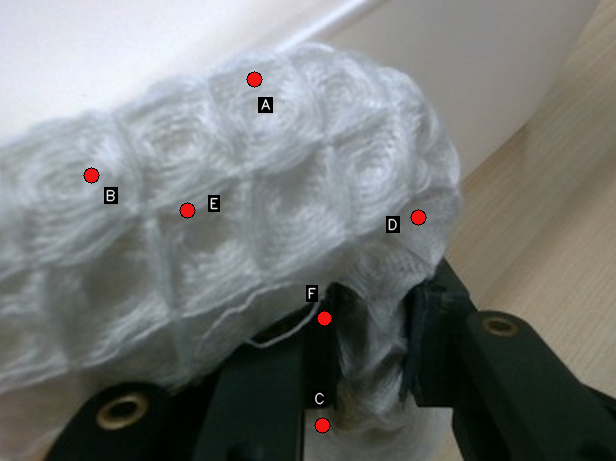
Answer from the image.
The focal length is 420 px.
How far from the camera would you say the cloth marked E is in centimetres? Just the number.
6.0
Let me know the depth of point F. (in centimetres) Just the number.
7.5
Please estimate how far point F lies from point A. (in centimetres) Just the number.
4.2
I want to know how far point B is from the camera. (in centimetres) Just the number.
5.8
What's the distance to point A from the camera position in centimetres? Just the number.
6.6
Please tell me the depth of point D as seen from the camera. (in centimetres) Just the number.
7.7
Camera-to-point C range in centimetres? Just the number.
8.6
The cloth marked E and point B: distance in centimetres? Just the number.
1.3
